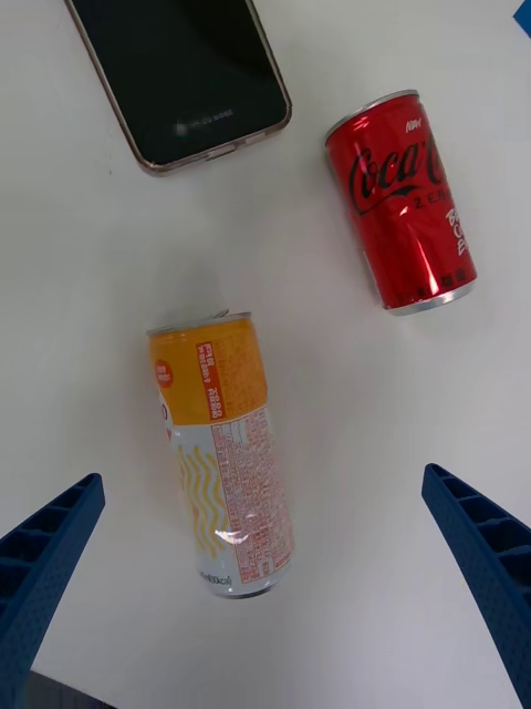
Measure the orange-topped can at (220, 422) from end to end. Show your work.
Actual size ≈ 12.8 cm
Edges: (198, 323), (258, 592)
Apparent size = √((258 − 198)² + (592 − 323)²) = 276 px
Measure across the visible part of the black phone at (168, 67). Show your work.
Actual size ≈ 7.9 cm
Edges: (106, 92), (263, 31)
Apparent size = √((263 − 106)² + (92 − 31)²) = 168 px
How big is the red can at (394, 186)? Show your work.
Actual size ≈ 10.4 cm
Edges: (366, 107), (437, 305)
Apparent size = √((437 − 366)² + (305 − 107)²) = 210 px
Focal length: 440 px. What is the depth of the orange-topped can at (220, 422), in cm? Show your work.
Distance = focal length × actual size / apparent size = 440 × 12.8 / 276 = 20.4 cm
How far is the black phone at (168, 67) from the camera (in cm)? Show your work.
Distance = focal length × actual size / apparent size = 440 × 7.9 / 168 = 20.7 cm
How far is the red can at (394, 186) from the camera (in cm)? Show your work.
Distance = focal length × actual size / apparent size = 440 × 10.4 / 210 = 21.8 cm
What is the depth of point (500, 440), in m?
0.29
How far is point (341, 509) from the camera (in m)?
0.27
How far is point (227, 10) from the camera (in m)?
0.20
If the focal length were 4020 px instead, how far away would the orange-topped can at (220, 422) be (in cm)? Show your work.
Distance = focal length × actual size / apparent size = 4020 × 12.8 / 276 = 186.4 cm
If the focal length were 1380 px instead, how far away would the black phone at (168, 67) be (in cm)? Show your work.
Distance = focal length × actual size / apparent size = 1380 × 7.9 / 168 = 64.9 cm
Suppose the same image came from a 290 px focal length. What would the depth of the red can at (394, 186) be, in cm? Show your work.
Distance = focal length × actual size / apparent size = 290 × 10.4 / 210 = 14.4 cm
